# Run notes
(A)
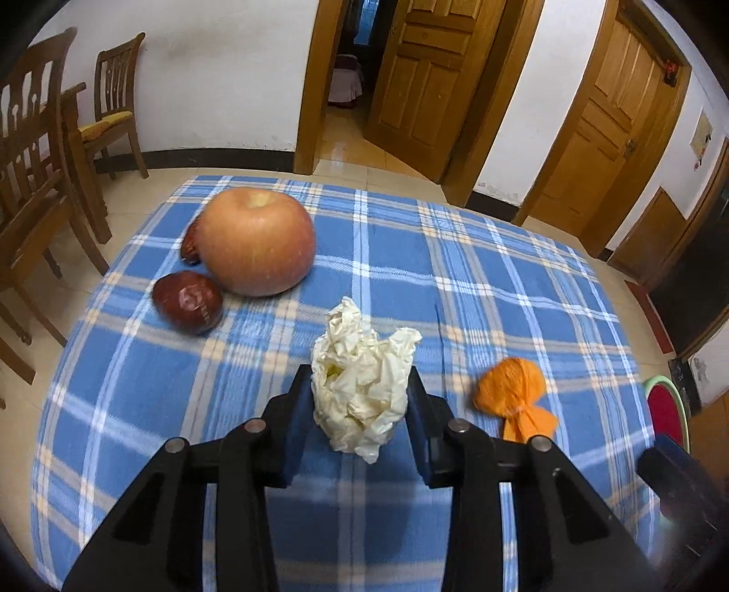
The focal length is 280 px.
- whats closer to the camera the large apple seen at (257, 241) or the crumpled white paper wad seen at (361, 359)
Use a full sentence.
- Between the large apple seen at (257, 241) and the crumpled white paper wad seen at (361, 359), the lens is nearest to the crumpled white paper wad.
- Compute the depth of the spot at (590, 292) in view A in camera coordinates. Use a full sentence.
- The depth of the spot at (590, 292) in view A is 10.4 in.
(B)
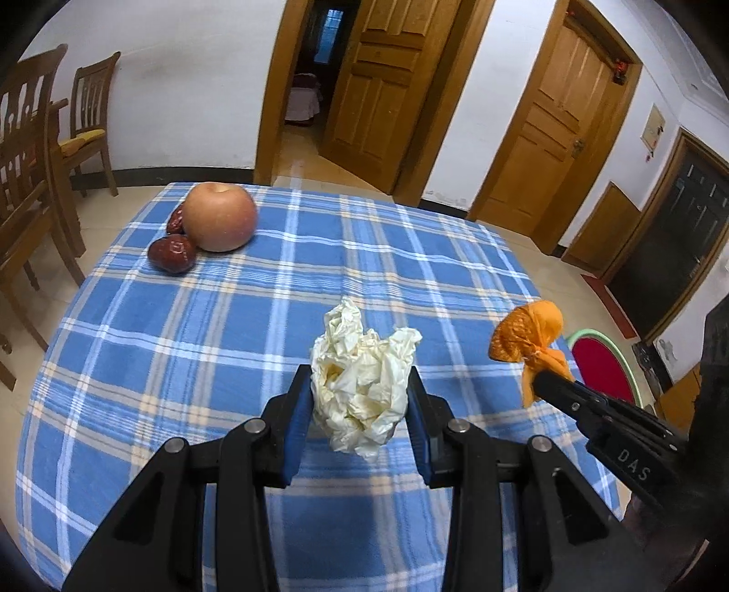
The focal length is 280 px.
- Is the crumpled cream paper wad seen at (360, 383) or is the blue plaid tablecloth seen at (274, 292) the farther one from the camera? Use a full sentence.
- Between the blue plaid tablecloth seen at (274, 292) and the crumpled cream paper wad seen at (360, 383), the one that lies farther from the camera is the blue plaid tablecloth.
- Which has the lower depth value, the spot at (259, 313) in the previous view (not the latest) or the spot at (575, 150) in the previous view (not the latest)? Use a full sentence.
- Between the spot at (259, 313) in the previous view (not the latest) and the spot at (575, 150) in the previous view (not the latest), the one that comes first in depth is the spot at (259, 313) in the previous view (not the latest).
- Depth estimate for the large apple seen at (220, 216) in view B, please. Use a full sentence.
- Looking through the camera, the large apple seen at (220, 216) in view B is about 8.4 in away.
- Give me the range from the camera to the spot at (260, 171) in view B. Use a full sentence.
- The distance from the camera to the spot at (260, 171) in view B comes out to 54.5 in.
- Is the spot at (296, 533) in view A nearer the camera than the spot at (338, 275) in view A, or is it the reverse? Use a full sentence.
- Comparing how far the spot at (296, 533) in view A and the spot at (338, 275) in view A are from the camera, the nearer is the spot at (296, 533) in view A.
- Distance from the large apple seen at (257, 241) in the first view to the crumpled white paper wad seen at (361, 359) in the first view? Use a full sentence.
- Between the crumpled white paper wad seen at (361, 359) in the first view and the large apple seen at (257, 241) in the first view, the distance is 3.4 in.
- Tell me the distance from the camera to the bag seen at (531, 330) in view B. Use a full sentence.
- Along the camera's viewing axis, the bag seen at (531, 330) in view B is 6.0 in out.
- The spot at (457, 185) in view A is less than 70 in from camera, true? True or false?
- true
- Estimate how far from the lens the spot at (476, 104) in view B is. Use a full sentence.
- The distance between the lens and the spot at (476, 104) in view B is 45.2 in.
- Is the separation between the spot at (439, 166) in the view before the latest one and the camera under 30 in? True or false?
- false
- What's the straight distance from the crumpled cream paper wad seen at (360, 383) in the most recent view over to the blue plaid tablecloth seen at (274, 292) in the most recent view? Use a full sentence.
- The crumpled cream paper wad seen at (360, 383) in the most recent view and the blue plaid tablecloth seen at (274, 292) in the most recent view sit about 6.2 in from each other.
